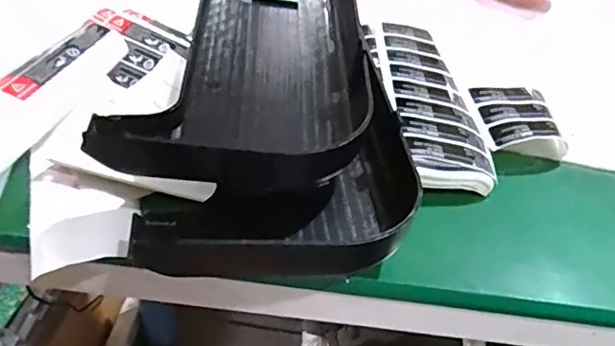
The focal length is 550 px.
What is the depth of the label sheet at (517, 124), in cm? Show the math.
Edges: (468, 89), (564, 155)
True size ~ 10.9 cm
Size in the image = sqrt((564 - 468)**2 + (155 - 89)**2) = 116 px
Distance from the camera = focal length * true size / size in the image = 550 * 10.9 / 116 = 51.7 cm
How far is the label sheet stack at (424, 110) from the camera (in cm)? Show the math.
Edges: (403, 24), (468, 193)
True size ~ 17.0 cm
Size in the image = sqrt((468 - 403)**2 + (193 - 24)**2) = 181 px
Distance from the camera = focal length * true size / size in the image = 550 * 17.0 / 181 = 51.7 cm
